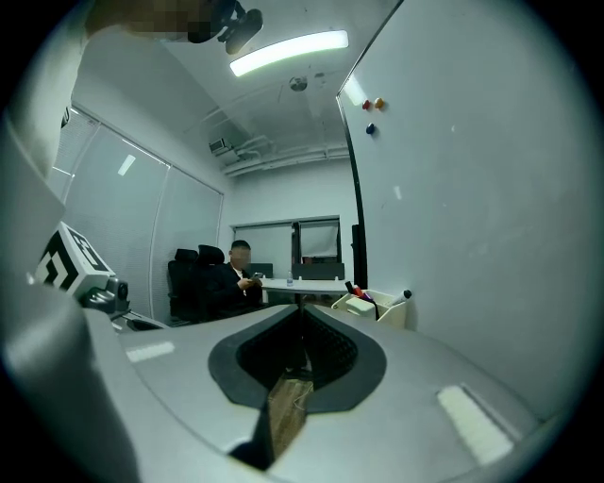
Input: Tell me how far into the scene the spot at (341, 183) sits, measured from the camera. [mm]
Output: 2298
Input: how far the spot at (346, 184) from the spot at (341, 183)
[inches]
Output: 3.8
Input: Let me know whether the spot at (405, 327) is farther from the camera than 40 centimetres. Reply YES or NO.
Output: NO
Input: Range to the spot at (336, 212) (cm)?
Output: 226.6
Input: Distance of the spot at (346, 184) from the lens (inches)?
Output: 89.5
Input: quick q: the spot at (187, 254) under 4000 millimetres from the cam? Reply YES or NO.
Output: YES
